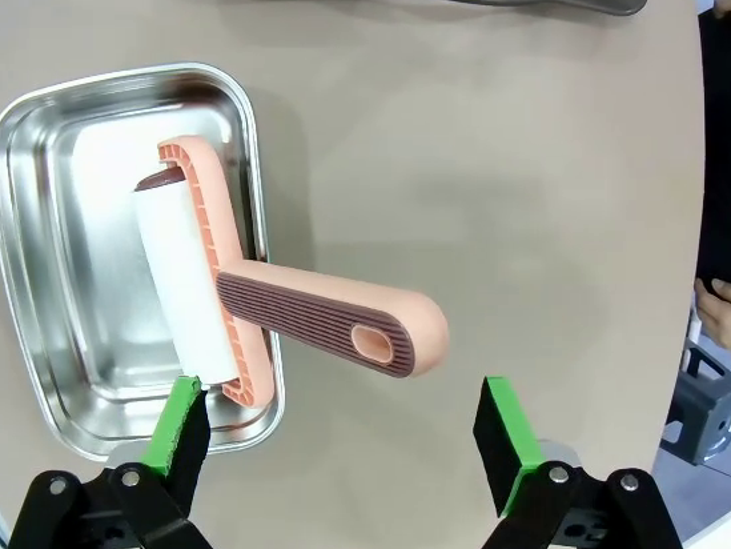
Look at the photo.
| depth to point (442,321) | 5.2 inches |
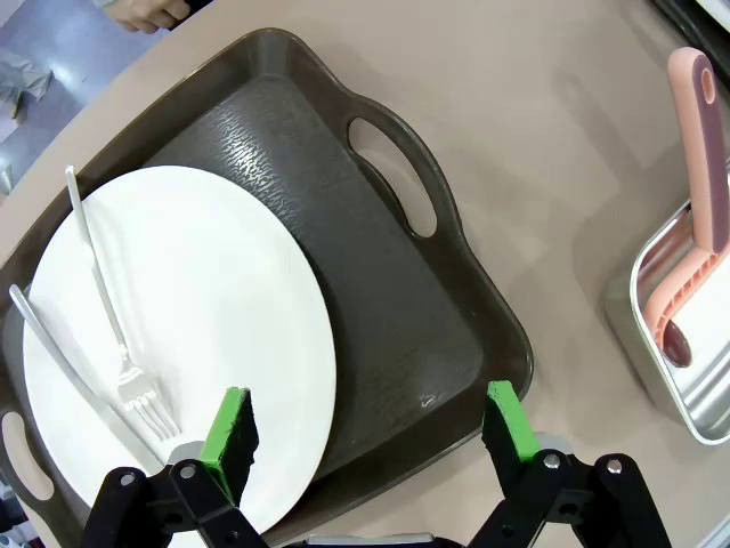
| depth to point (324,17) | 10.6 inches |
